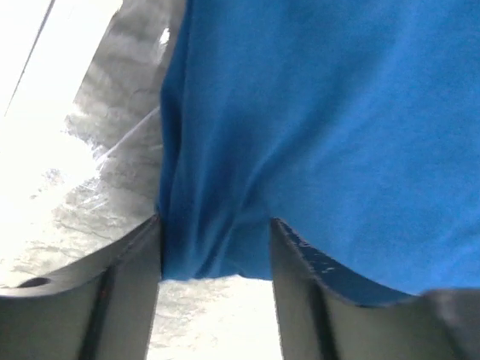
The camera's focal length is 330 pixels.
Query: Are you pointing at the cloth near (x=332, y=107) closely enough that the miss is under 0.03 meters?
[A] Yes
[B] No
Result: B
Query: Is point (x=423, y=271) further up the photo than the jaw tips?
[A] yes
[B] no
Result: B
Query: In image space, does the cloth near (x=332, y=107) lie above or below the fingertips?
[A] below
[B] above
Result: B
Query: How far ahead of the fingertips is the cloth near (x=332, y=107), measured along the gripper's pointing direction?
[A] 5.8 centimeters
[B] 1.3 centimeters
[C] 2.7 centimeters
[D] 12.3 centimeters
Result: A
